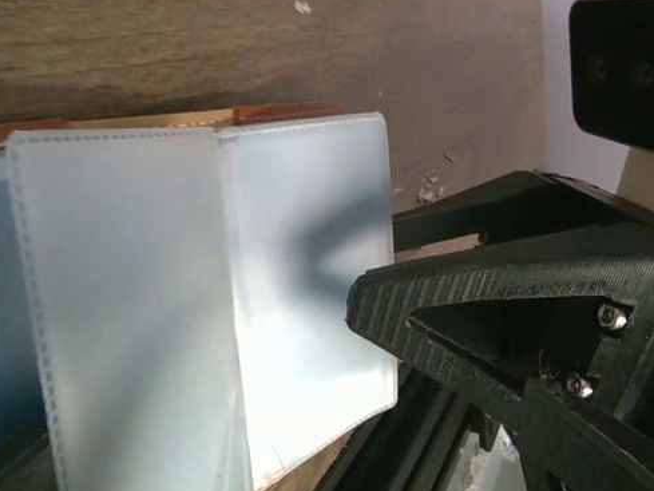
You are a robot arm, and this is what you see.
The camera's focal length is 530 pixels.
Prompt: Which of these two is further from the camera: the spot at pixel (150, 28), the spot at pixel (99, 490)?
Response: spot at pixel (150, 28)

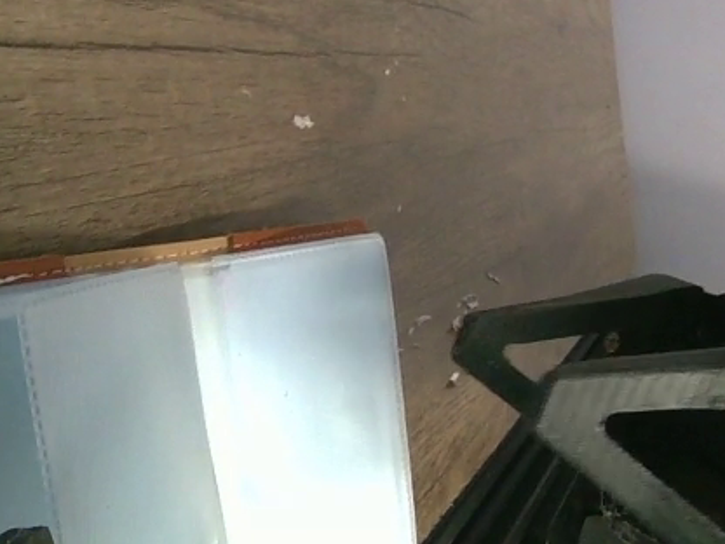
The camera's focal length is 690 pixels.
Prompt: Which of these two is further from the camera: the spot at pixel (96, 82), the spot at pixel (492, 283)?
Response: spot at pixel (492, 283)

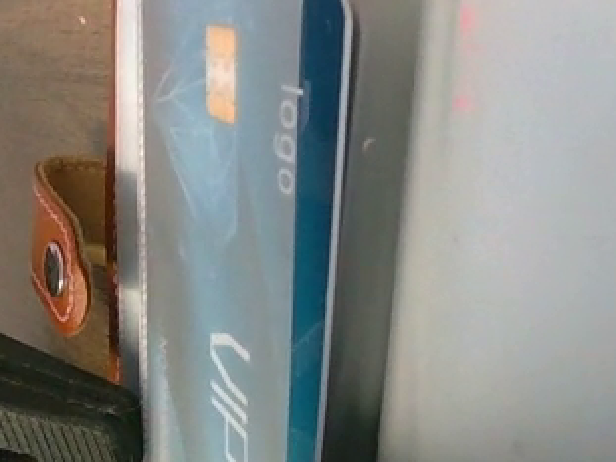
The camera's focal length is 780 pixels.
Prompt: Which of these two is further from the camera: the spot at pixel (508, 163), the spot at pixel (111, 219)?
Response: spot at pixel (111, 219)

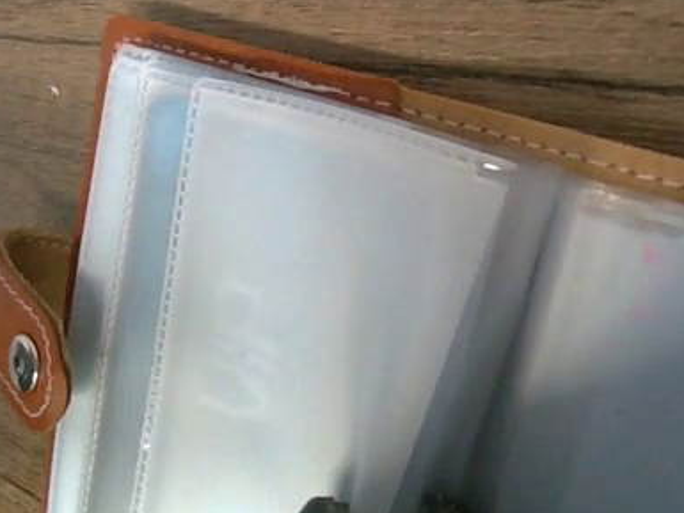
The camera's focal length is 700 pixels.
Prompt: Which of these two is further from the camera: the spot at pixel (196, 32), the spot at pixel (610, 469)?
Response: spot at pixel (196, 32)

